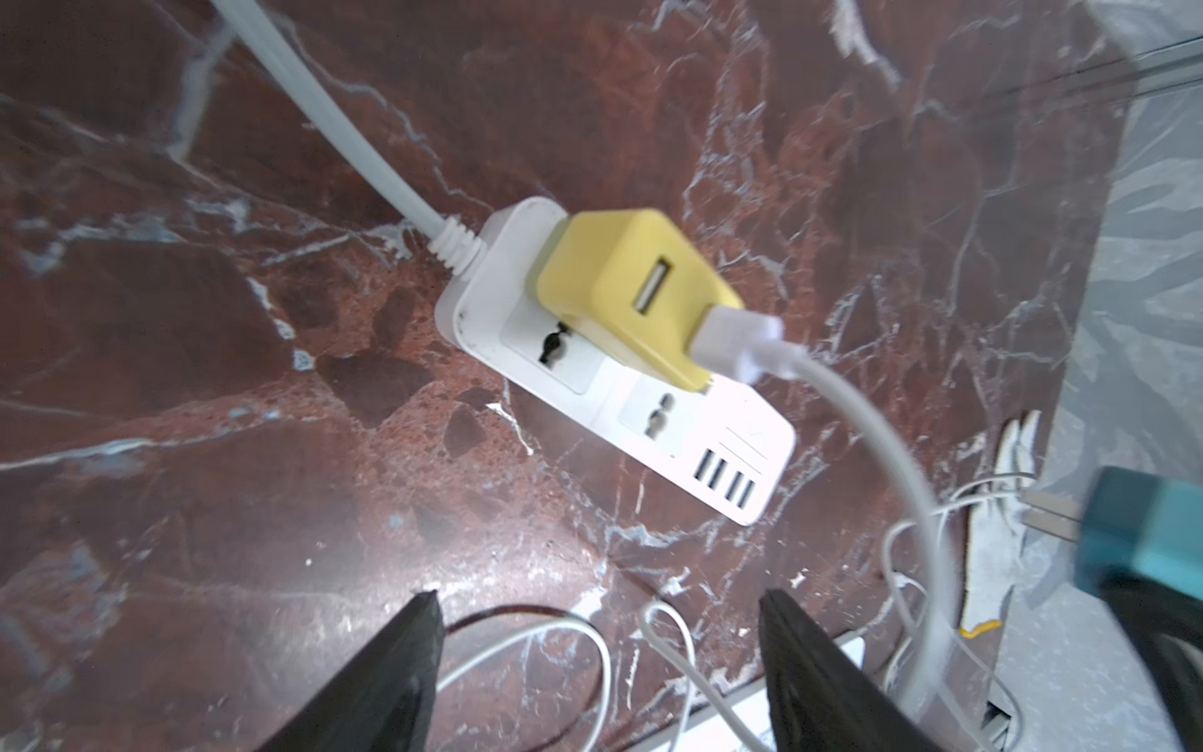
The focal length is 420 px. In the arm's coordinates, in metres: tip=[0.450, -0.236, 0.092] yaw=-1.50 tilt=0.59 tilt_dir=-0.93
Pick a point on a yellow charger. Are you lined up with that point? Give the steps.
Yellow charger: at (628, 283)
Going straight down, the gripper lands at: (499, 482)
Offset right in the picture ≈ 0.007 m
Offset up in the picture ≈ 0.069 m
Picture right, in the arm's axes = (cos(yaw), sin(yaw)) = (cos(-1.50), sin(-1.50)) = (0.071, -0.997)
Picture up, in the arm's axes = (-sin(yaw), cos(yaw)) = (0.997, 0.071)
Move = offset right × picture right + offset up × picture up = 0.007 × (0.071, -0.997) + 0.069 × (0.997, 0.071) = (0.069, -0.002) m
Goal = tip + move = (0.450, -0.236) + (0.069, -0.002) = (0.519, -0.238) m
Distance to move = √(0.069² + (-0.002)²) = 0.069 m
Lined up (within 0.02 m)? 0.069 ≥ 0.02, so no
